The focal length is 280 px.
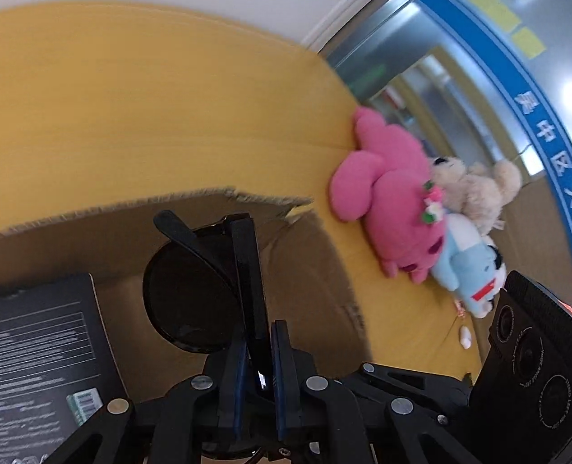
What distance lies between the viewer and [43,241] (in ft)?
0.304

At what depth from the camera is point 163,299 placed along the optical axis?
111 mm

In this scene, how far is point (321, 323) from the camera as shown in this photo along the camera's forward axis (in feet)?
0.674

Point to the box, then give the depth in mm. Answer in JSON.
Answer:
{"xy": [306, 258], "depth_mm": 213}

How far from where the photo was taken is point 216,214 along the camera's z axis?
16.1 cm

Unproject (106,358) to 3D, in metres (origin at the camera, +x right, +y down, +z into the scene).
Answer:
(-0.085, 0.059, 0.102)

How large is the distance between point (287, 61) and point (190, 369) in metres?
0.597

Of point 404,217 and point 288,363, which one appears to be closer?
point 288,363

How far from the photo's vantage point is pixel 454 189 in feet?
1.539

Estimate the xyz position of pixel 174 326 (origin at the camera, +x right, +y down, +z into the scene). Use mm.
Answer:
(-50, 42, 112)

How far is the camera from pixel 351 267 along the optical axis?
338mm

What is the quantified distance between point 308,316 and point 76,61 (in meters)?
0.382

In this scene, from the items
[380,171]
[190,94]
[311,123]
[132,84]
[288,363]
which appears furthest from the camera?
[311,123]

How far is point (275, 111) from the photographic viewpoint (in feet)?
1.288

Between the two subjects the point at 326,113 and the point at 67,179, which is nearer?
the point at 67,179

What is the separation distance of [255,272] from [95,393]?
9.8 centimetres

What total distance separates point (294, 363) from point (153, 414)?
0.049m

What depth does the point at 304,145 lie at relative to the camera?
0.395 metres

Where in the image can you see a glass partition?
(464, 56)
